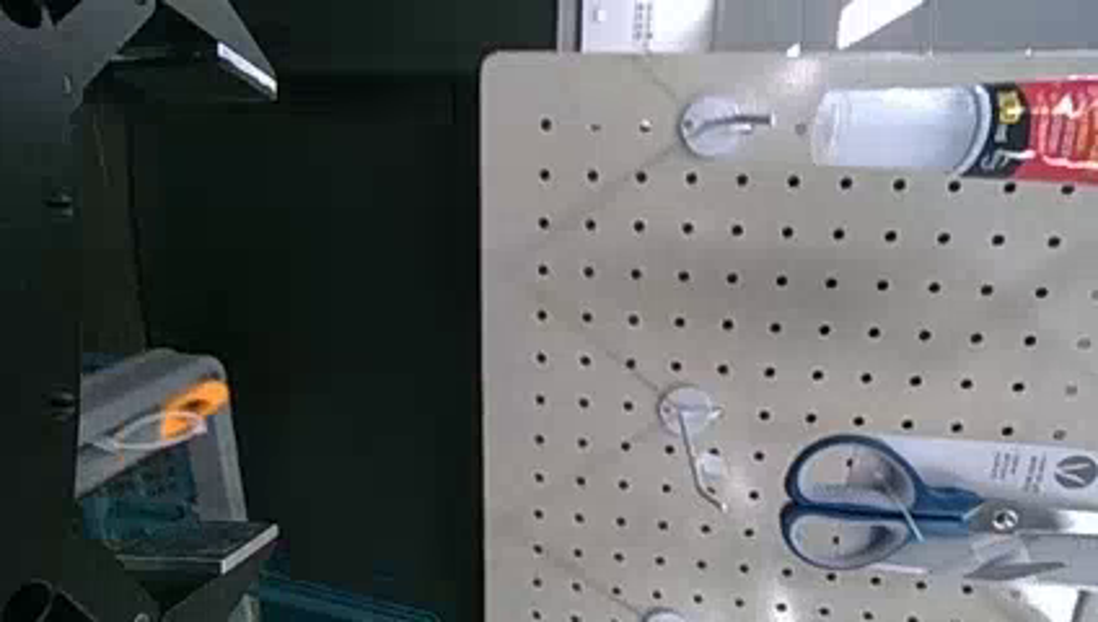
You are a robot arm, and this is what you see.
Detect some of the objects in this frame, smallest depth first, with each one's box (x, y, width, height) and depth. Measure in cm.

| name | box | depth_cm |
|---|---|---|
| red and clear tube | [811, 78, 287, 106] | 20.9 |
| blue-handled scissors | [782, 435, 316, 135] | 26.8 |
| metal pegboard hook | [678, 96, 99, 62] | 31.6 |
| white pegboard | [482, 54, 616, 568] | 33.8 |
| metal pegboard hook | [658, 386, 72, 127] | 36.0 |

